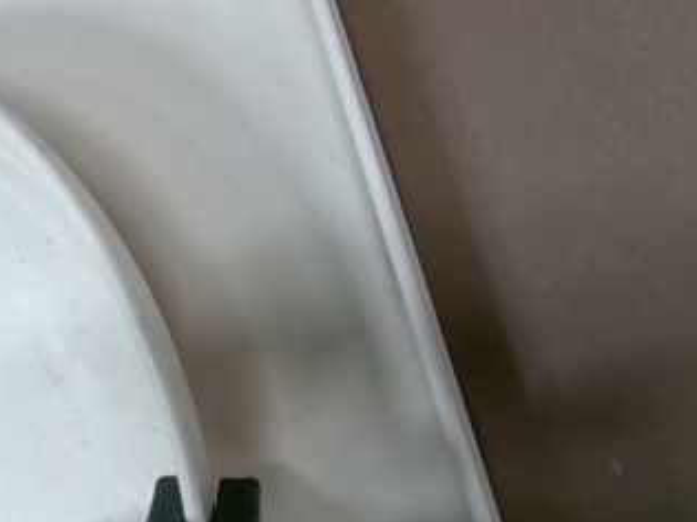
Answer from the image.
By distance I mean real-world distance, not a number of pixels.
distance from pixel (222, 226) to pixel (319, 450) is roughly 2.0 in
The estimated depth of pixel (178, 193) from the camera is 7.3 in.
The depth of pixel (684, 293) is 5.8 in.
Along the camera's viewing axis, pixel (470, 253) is 6.4 in out.
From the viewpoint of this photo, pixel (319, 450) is 6.9 in away.
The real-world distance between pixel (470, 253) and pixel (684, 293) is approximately 1.4 in.
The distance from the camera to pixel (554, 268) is 6.1 in.
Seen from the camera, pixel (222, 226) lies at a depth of 7.1 in.
